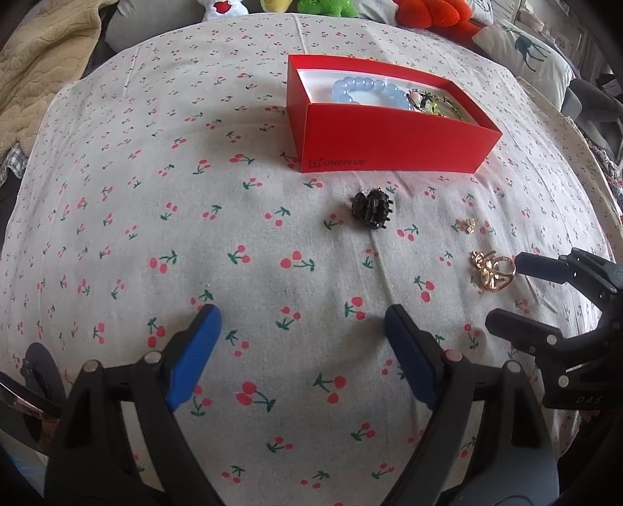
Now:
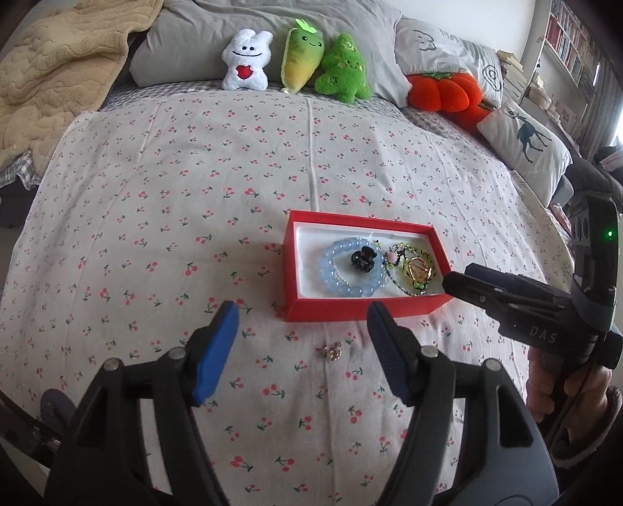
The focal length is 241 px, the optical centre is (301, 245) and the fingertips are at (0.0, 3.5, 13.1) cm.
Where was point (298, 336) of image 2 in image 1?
[322, 182]
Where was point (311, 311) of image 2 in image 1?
[332, 127]
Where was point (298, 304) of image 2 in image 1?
[313, 111]
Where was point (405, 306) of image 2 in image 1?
[447, 141]
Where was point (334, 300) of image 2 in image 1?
[360, 106]
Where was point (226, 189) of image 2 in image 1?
[216, 78]
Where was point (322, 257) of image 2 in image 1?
[335, 89]
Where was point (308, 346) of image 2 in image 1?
[337, 194]
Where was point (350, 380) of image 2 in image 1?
[406, 241]
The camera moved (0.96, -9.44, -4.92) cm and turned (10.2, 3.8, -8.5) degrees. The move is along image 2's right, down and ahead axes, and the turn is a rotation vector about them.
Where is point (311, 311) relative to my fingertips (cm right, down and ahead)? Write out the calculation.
Match in image 1: (332, 127)
Lens distortion: small
Without the rotation = (332, 127) rotated by (-10.2, -3.8, 8.5) degrees = (327, 181)
Disparity in y = 181 - 311 = -130 px
Pixels from centre = 181 - 245 = -64 px
Depth = (focal length × move down - pixels from centre × move ahead) / disparity = (241 × (-9.44) - (-64) × (-4.92)) / (-130) = (-2275.04 - 314.88) / (-130) = -2589.92 / (-130) = 19.9 cm
Right of the camera = (x - centre x) × depth / focal length = (311 - 301) × 19.9 / 241 = 0.8 cm
Down from the camera = (y - centre y) × depth / focal length = (311 - 245) × 19.9 / 241 = 5.4 cm
From the fingertips = (right, down, depth) - fingertips = (0.8, 5.4, 19.9) - (0.0, 3.5, 13.1) = (0.8, 1.9, 6.8) cm
Between the fingers? no
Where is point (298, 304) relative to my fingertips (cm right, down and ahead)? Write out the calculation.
Match in image 1: (313, 111)
Lens distortion: too large to triangulate
Estimated depth ≈ 18.3 cm
Right of the camera = (x - centre x) × depth / focal length = (298 - 301) × 18.3 / 241 = -0.2 cm
Down from the camera = (y - centre y) × depth / focal length = (304 - 245) × 18.3 / 241 = 4.5 cm
From the fingertips = (right, down, depth) - fingertips = (-0.2, 4.5, 18.3) - (0.0, 3.5, 13.1) = (-0.2, 1.0, 5.2) cm
Between the fingers? no
